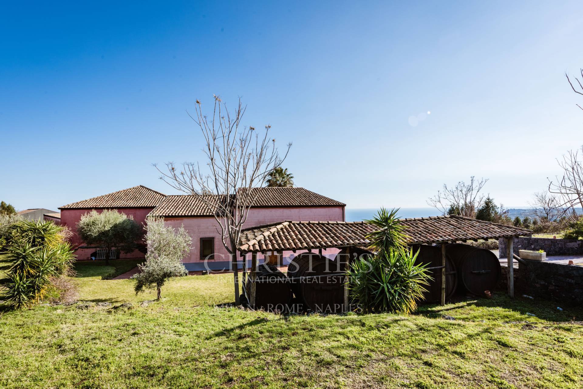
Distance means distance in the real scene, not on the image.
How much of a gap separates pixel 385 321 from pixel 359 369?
2.53m

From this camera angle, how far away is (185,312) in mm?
8297

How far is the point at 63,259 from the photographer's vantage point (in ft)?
32.1

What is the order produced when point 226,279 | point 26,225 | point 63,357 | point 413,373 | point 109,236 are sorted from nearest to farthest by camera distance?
point 413,373 < point 63,357 < point 26,225 < point 226,279 < point 109,236

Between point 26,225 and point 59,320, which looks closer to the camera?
point 59,320

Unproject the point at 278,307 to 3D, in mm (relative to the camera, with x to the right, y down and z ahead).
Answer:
(-437, 3926, 9211)

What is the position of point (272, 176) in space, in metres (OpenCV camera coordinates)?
(-2.37, -2.26, 33.72)

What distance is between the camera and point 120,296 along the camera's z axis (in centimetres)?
1206

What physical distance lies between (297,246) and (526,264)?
411 inches

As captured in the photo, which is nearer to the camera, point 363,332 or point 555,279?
point 363,332

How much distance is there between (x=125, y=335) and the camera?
21.1 feet

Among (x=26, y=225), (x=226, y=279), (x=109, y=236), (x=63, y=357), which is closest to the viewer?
(x=63, y=357)

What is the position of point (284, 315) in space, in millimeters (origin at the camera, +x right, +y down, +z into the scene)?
(-214, 3639, 7961)

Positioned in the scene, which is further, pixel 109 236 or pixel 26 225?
pixel 109 236

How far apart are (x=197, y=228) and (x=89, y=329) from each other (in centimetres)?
1267

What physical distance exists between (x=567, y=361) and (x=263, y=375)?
5.70m

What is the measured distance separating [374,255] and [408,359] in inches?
189

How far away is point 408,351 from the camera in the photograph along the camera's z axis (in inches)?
210

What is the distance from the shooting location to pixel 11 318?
25.0 ft

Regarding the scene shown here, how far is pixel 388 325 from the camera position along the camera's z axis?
667 cm

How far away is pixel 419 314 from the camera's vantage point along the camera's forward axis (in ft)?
29.1

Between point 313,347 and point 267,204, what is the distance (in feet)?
52.0

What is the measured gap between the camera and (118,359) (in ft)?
17.1
